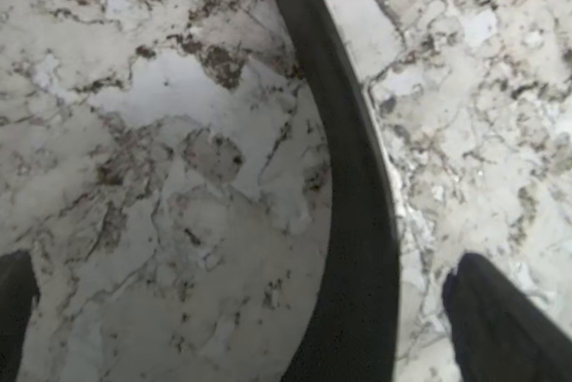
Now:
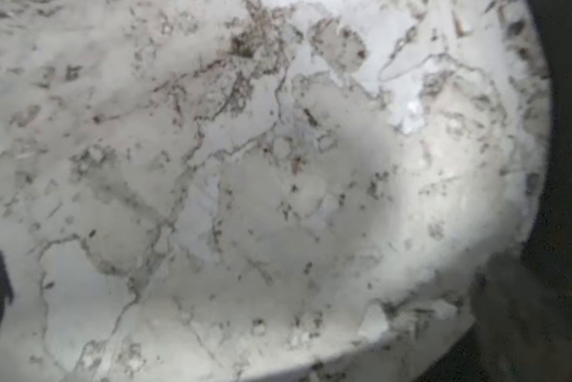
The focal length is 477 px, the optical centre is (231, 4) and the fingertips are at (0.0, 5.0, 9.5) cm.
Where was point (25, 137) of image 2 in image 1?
out of view
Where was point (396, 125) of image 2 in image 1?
[283, 227]
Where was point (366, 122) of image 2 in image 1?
[251, 230]
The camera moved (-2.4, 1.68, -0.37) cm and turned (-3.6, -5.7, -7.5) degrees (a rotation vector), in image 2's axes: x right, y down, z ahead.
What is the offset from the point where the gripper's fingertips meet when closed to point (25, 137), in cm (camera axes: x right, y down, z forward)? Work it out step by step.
Match in image 1: out of view, so can't triangulate
Depth by eye ~ 11.8 cm
Right of the camera ~ -5.1 cm
Down from the camera ~ 3.1 cm
From the fingertips = (right, down, depth) - fingertips = (-5.1, 3.1, 11.8) - (0.0, 5.0, 9.5) = (-5.1, -1.9, 2.3) cm
If I closed now, would that point be between the fingertips? no
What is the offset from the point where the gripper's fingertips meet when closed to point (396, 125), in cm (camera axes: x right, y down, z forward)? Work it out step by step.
Match in image 1: (283, 227)
Lens distortion: small
Corrected for the turn = (283, 227) rotated by (3.6, 5.7, 7.5) degrees = (302, 202)
Disparity in x = 302 - 396 = -94 px
Pixels from centre = 302 - 231 = 71 px
Depth = (focal length * move right - pixels from centre * move ahead) / disparity = (477 * (-2.4) - 71 * (-0.37)) / (-94) = (-1144.8 - (-26.27)) / (-94) = -1118.53 / (-94) = 11.9 cm
Right of the camera ~ 4.1 cm
Down from the camera ~ 2.8 cm
From the fingertips = (right, down, depth) - fingertips = (4.1, 2.8, 11.9) - (0.0, 5.0, 9.5) = (4.1, -2.2, 2.4) cm
If I closed now, would that point be between the fingertips? no
